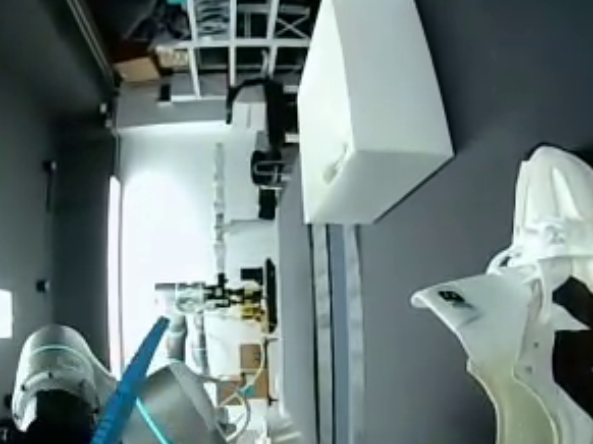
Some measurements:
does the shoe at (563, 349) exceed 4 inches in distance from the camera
Yes.

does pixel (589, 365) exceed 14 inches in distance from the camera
No.

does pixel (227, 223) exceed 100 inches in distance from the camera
Yes.

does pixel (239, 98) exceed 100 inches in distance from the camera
Yes.

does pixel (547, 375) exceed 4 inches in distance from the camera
Yes.

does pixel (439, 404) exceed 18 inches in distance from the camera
Yes.

